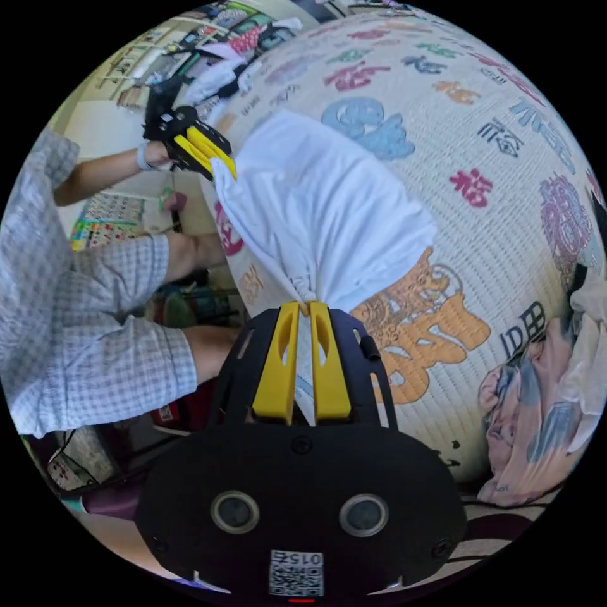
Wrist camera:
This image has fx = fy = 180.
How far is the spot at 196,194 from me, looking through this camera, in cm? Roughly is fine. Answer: 127 cm
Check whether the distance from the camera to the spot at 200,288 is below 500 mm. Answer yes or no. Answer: no
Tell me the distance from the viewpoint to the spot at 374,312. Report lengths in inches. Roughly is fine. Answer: 7 in
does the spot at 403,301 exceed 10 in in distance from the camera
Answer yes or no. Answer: no
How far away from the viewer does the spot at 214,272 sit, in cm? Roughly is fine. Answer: 102 cm
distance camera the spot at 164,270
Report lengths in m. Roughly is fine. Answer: 0.34 m
